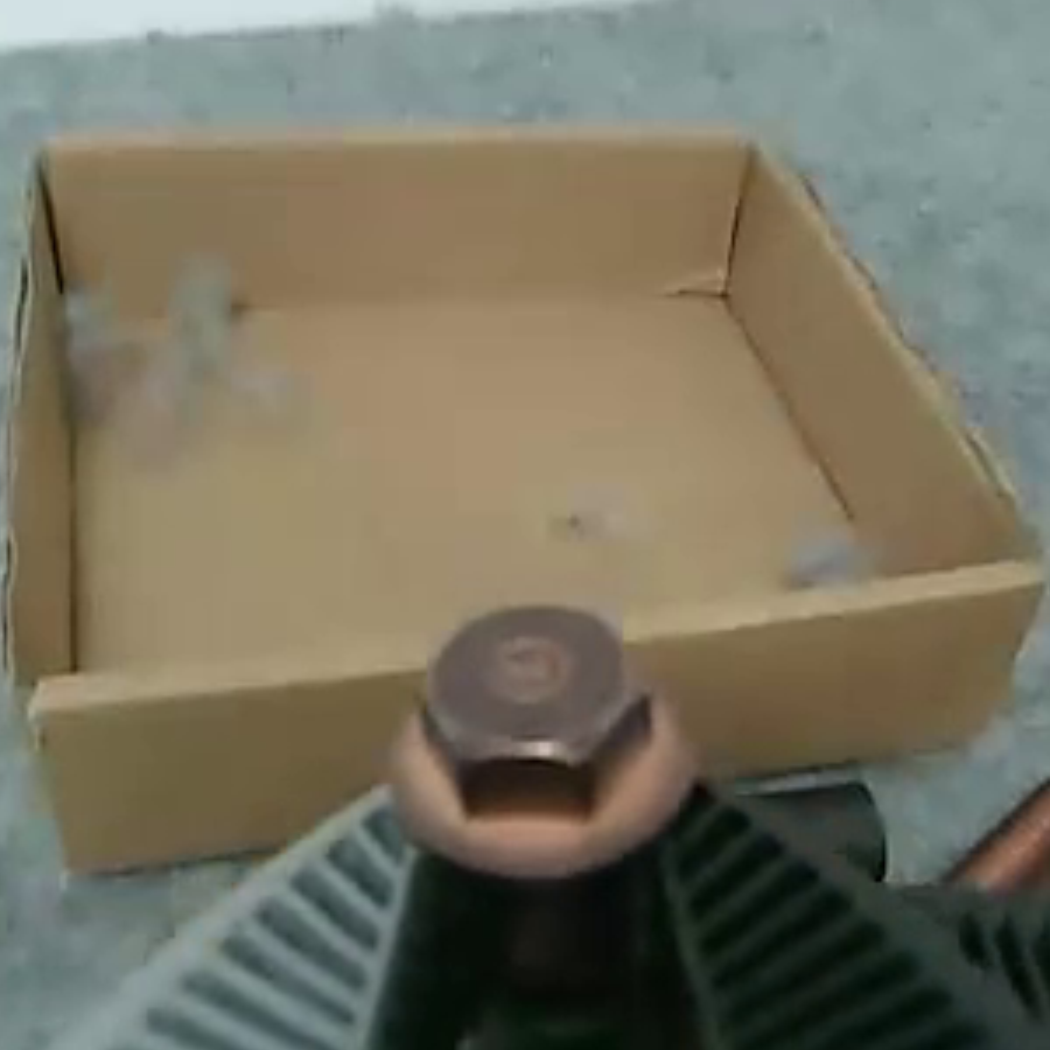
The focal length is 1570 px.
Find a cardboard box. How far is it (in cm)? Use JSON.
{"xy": [596, 369], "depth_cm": 36.9}
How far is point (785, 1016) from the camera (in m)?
0.094
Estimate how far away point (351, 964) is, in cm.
9.8
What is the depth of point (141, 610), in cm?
29.6
